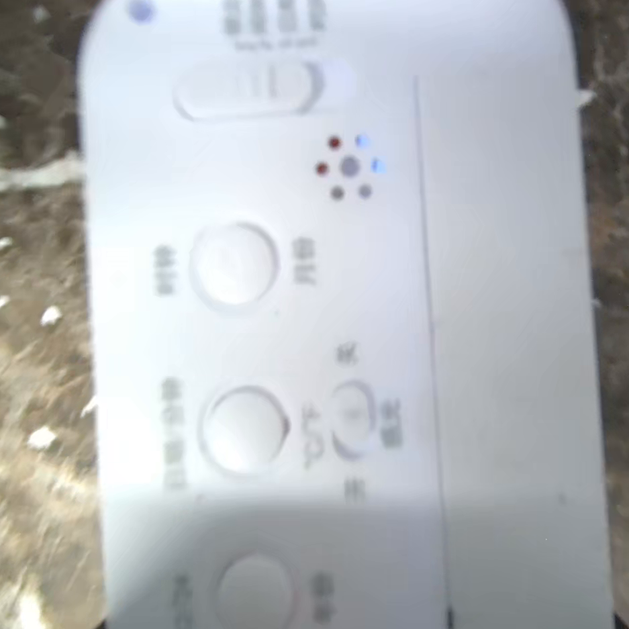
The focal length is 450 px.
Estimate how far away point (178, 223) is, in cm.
6.8
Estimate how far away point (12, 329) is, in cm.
13.2
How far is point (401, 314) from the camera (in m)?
0.07
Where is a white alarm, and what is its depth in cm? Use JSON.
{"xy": [354, 497], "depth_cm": 6.5}
